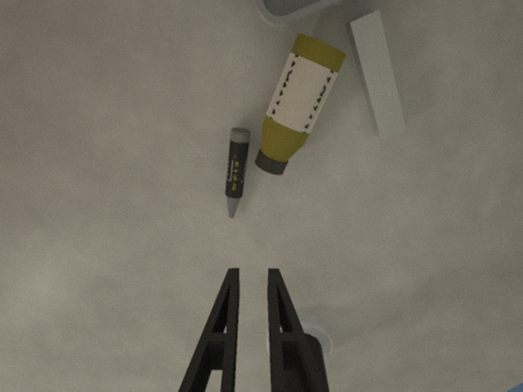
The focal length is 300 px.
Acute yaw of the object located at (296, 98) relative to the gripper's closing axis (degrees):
69
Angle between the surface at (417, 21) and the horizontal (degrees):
0
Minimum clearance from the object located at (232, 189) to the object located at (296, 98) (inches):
0.4
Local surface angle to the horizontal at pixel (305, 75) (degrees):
15
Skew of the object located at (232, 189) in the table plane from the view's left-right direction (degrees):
82
